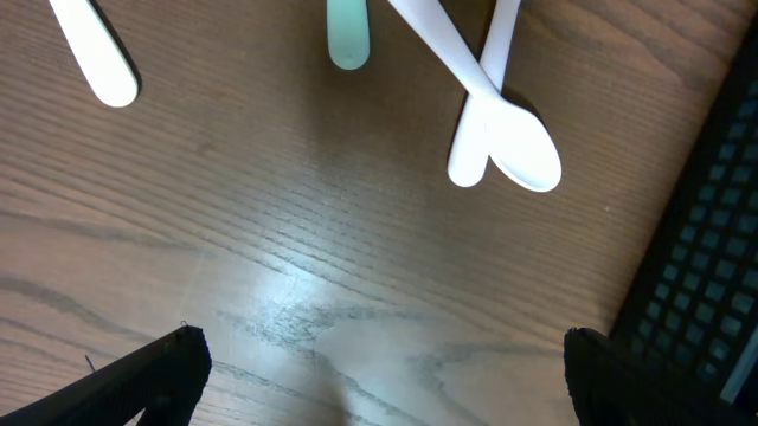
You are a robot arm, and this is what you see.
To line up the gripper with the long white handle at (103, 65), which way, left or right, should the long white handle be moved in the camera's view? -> right
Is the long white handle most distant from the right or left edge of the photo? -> right
